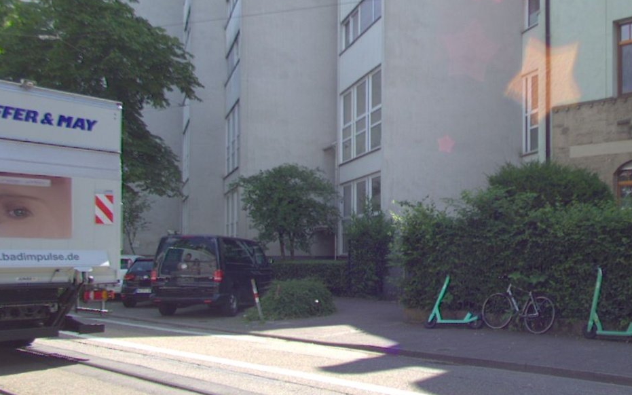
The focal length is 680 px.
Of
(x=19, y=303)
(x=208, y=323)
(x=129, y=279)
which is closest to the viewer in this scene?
(x=19, y=303)

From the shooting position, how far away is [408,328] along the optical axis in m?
13.0

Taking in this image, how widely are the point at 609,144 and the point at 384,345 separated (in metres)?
9.54

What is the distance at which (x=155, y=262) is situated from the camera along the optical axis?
925 cm

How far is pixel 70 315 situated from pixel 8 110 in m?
2.52

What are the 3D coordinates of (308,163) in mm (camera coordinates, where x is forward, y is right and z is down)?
(30026, -248, -1419)

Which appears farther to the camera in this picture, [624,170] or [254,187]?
[254,187]

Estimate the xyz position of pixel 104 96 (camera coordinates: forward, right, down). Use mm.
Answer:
(8947, -2580, -1209)

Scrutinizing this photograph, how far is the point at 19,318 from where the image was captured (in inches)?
321

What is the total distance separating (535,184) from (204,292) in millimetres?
8007

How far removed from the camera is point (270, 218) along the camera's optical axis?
82.5 feet

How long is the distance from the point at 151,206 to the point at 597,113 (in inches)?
494

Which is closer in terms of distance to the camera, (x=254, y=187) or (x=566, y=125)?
(x=566, y=125)

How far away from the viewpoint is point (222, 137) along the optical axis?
34.7 m

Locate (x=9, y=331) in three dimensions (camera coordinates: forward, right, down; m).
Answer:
(8.52, -3.58, 1.56)

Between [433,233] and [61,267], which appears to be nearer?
[61,267]

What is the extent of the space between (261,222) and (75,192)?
1659 centimetres

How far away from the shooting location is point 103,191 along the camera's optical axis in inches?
348

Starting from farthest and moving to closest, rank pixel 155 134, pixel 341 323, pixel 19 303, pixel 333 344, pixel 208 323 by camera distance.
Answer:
pixel 208 323 > pixel 341 323 > pixel 333 344 > pixel 155 134 > pixel 19 303

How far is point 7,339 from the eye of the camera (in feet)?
27.6

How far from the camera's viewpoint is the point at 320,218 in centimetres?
2549

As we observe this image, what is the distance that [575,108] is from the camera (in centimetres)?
1761

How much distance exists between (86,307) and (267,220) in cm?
1667
